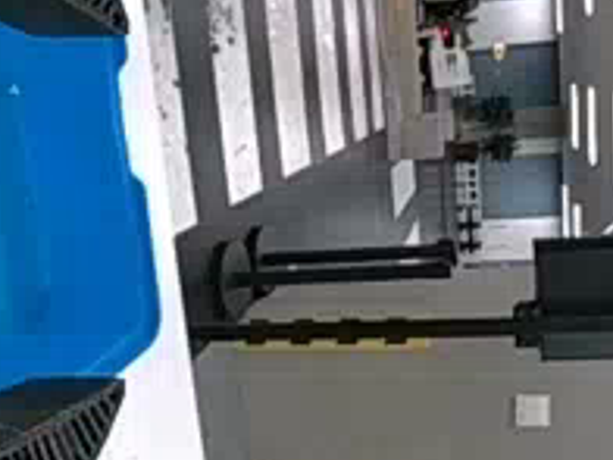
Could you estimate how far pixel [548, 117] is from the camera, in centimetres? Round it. 905
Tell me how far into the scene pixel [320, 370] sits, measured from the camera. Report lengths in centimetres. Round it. 272
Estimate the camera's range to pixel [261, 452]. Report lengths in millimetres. 2870
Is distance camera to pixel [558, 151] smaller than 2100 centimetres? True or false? True.
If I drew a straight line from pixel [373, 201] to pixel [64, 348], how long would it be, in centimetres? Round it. 550
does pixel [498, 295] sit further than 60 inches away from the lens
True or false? True.
